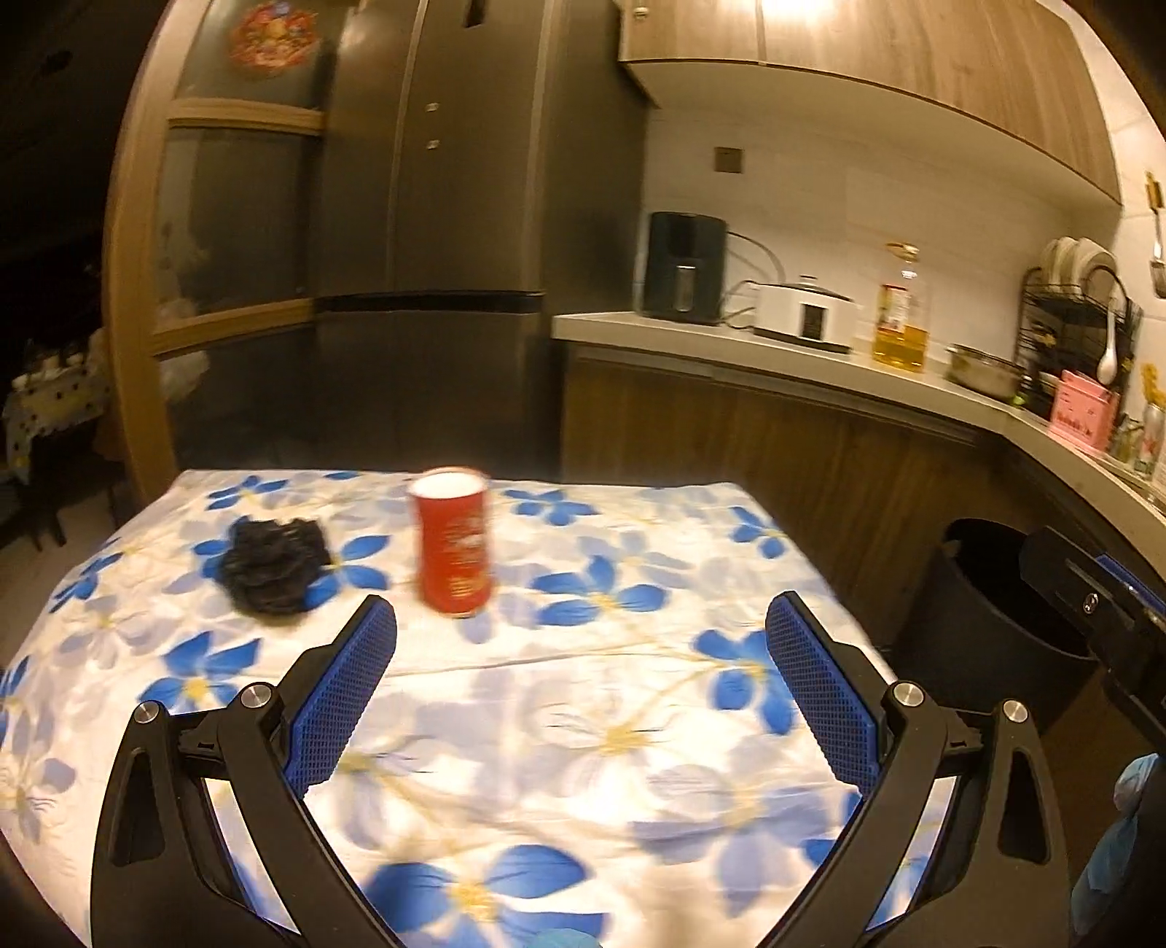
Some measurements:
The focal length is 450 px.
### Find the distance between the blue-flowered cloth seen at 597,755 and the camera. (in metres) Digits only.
0.200

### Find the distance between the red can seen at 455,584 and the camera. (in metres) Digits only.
0.282

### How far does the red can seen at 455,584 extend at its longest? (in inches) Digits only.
4.0

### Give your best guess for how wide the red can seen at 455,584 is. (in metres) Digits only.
0.045

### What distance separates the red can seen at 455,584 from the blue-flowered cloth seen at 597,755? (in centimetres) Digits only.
14.1

